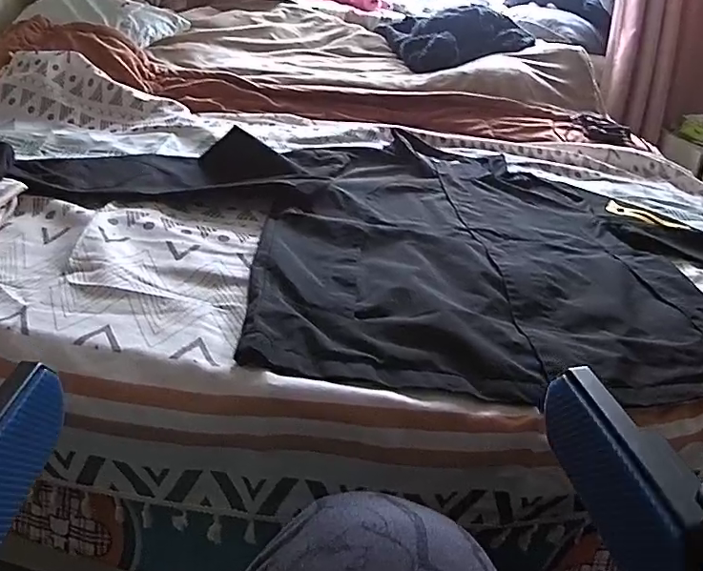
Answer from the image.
range the spot at pixel 384,86 to the spot at pixel 208,59 (metres): 0.46
depth to the spot at pixel 690,195 (metres): 1.10
the spot at pixel 394,72 depth value (metres): 1.44
